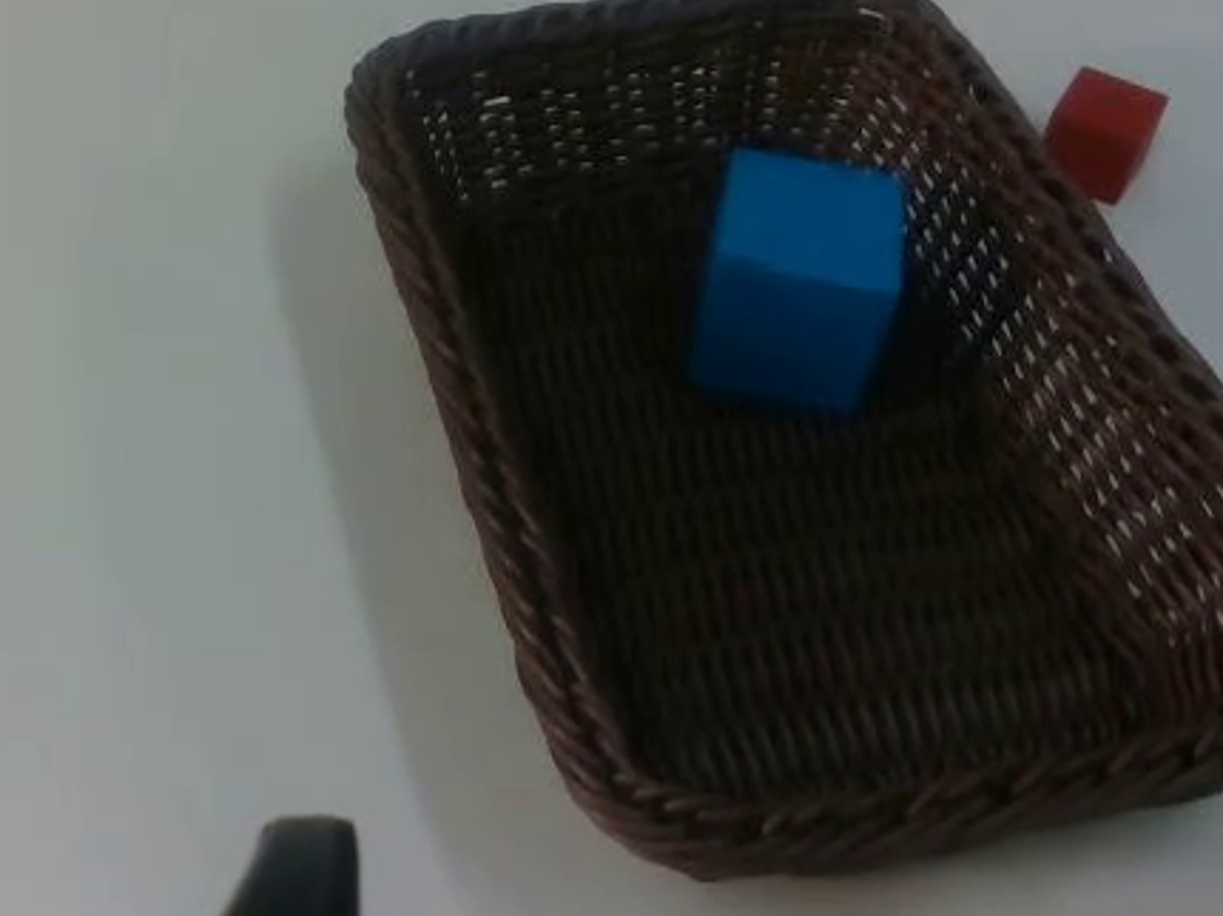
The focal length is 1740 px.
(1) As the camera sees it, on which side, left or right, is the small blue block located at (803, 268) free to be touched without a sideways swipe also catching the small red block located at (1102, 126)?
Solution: left
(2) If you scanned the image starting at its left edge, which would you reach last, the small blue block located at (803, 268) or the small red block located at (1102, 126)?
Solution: the small red block
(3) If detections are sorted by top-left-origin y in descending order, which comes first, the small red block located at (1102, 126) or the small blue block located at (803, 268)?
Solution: the small blue block
